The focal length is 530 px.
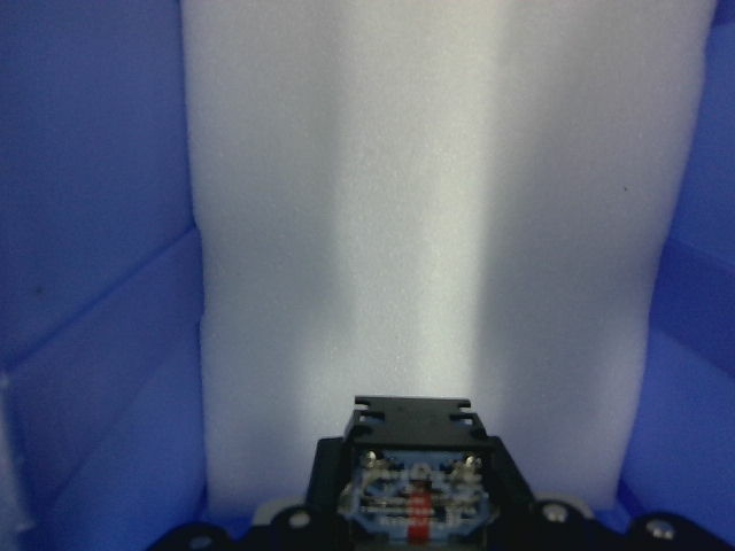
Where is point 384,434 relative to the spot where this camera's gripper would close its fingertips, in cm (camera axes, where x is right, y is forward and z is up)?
(-0.8, -2.3, 1.7)

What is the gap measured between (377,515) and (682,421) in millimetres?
127

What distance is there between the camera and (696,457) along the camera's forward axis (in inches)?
7.22

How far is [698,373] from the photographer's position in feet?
0.600

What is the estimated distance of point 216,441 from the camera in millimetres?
216

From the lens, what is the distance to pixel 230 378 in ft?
0.684

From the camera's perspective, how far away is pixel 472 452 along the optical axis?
0.443 ft

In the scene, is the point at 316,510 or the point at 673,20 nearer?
the point at 316,510

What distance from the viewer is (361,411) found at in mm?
150

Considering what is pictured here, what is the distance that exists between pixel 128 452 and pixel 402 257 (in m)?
0.109

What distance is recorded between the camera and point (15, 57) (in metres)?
0.091

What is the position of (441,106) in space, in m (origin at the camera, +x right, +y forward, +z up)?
(0.024, 0.183, 0.058)

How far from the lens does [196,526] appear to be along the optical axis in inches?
4.18

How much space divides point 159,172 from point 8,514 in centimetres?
9.7

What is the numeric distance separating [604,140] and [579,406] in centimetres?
10.6

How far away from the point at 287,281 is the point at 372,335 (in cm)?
3.9

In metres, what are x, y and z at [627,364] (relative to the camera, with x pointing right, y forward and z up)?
(0.103, 0.213, -0.035)

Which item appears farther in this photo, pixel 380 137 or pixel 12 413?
pixel 380 137

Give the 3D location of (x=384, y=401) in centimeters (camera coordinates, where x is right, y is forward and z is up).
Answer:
(0.4, 15.7, -3.7)

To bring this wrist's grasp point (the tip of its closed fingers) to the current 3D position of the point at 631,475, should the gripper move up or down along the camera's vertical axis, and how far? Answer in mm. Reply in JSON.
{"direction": "down", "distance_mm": 26}

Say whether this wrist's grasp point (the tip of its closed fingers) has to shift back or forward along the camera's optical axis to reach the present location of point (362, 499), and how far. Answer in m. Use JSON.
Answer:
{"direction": "back", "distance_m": 0.032}

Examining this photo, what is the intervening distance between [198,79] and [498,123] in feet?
0.337

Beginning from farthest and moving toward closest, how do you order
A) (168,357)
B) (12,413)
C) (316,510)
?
(168,357)
(316,510)
(12,413)

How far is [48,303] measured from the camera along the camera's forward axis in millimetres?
103

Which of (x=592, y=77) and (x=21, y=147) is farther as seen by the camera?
(x=592, y=77)

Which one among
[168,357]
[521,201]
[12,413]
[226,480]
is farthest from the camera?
[226,480]

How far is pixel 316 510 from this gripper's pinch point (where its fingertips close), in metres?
0.051
